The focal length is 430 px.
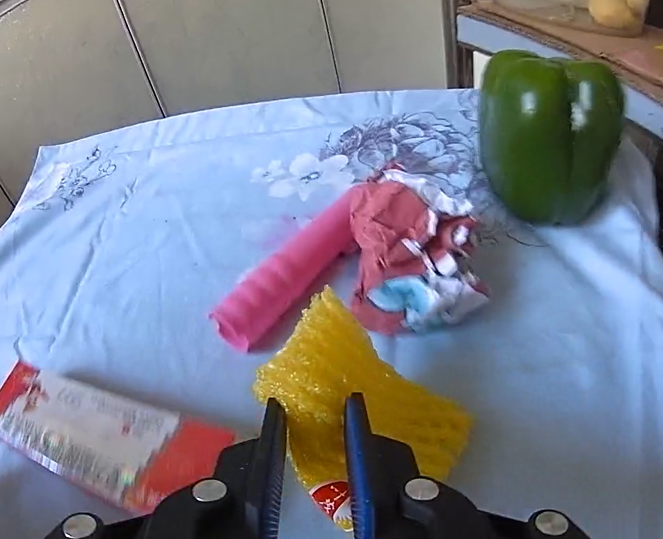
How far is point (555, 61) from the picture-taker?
0.17 metres

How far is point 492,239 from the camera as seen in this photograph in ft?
0.68

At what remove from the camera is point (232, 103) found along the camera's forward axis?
2.837 ft

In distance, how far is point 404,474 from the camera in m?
0.09

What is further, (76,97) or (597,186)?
(76,97)

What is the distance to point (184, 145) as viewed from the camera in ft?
1.07

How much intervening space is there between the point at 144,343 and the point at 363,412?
139 mm

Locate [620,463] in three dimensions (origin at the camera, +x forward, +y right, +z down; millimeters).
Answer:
(118, 107, 68)

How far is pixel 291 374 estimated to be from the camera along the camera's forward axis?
4.66 inches

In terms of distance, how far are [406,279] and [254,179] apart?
0.527ft

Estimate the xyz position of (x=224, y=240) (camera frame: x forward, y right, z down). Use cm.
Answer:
(24.3, -6.2, -1.7)

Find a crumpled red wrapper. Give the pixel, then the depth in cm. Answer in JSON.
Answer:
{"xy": [409, 265], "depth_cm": 16.0}

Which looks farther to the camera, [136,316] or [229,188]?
[229,188]

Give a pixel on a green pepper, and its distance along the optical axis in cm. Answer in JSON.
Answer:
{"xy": [548, 133], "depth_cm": 16.7}

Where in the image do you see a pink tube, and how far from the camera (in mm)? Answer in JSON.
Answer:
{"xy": [291, 272], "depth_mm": 192}

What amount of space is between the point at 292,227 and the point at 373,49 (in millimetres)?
848

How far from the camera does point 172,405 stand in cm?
17.3

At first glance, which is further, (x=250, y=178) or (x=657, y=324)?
(x=250, y=178)

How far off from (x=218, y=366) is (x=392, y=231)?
96 mm

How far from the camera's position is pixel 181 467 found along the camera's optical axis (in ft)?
0.42

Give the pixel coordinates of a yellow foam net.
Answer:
[351,384]
